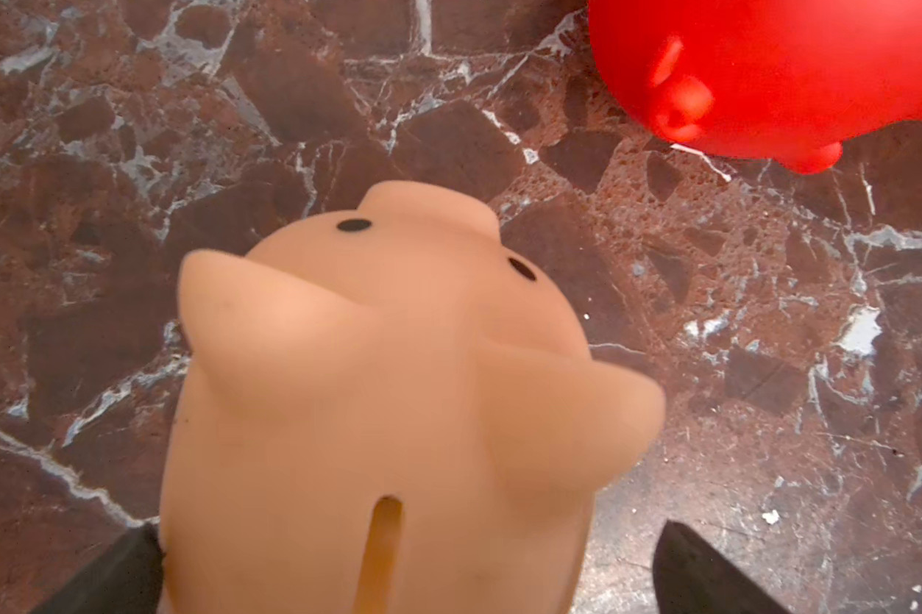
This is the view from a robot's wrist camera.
If the arm picks up the red piggy bank near (812, 2) and sets it down on the peach-tan plastic piggy bank near (405, 431), is its sideways motion in the image rightward? Answer in JSON.
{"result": "no"}

If I poke the left side of the peach-tan plastic piggy bank near (405, 431), as seen in the image, does it move closer to the red piggy bank near (812, 2)? Answer in JSON.
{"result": "yes"}

If the camera's near clipping plane were pushed steadily outward, which of the red piggy bank near (812, 2) or the peach-tan plastic piggy bank near (405, 431) would get clipped first? Answer in JSON.
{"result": "the peach-tan plastic piggy bank"}

A laser rangefinder at the camera fires one pulse that strikes both the peach-tan plastic piggy bank near (405, 431) and the red piggy bank near (812, 2). Does the reflection off the peach-tan plastic piggy bank near (405, 431) come back later? Answer in JSON.
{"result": "no"}

